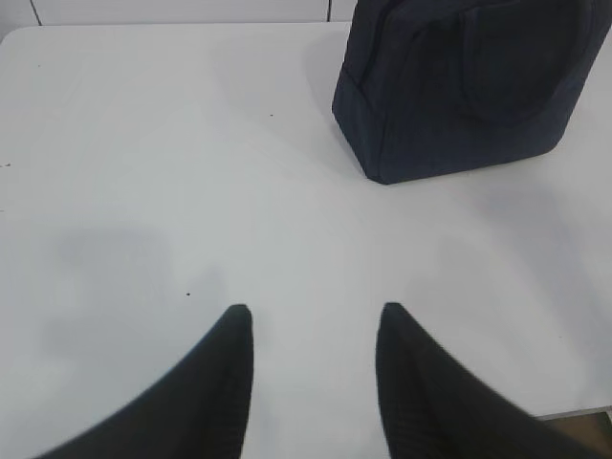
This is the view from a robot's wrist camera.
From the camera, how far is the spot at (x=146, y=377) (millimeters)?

It's roughly 287 mm from the lens.

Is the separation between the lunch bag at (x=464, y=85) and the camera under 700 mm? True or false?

true

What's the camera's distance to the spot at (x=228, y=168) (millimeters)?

About 414 mm from the camera.

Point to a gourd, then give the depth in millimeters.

I can't tell, because I don't see any gourd.

